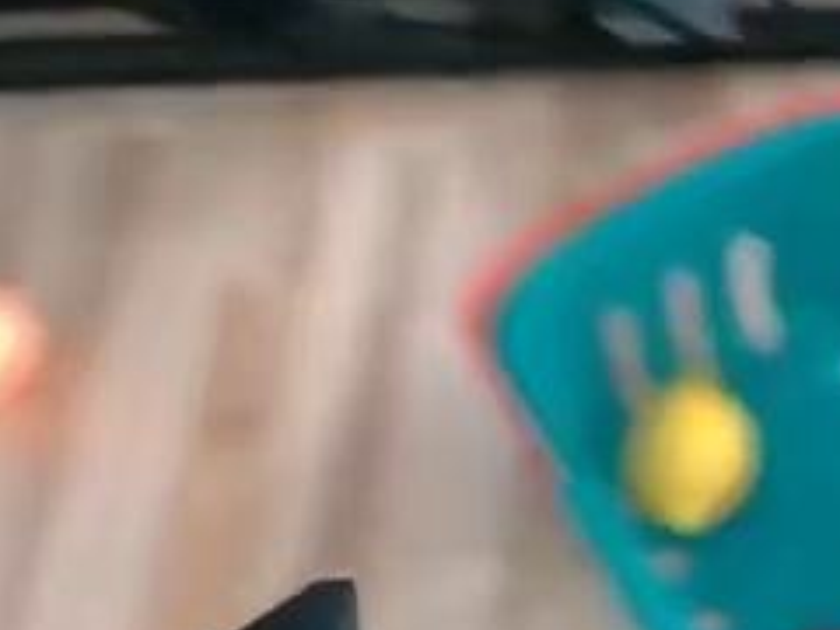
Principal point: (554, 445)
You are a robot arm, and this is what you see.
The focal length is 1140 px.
**Question:** Suppose the camera sits at the origin with axes x forward, y left, z up. Where, in millimeters, is the yellow lemon?
**Answer:** (375, -44, -5)

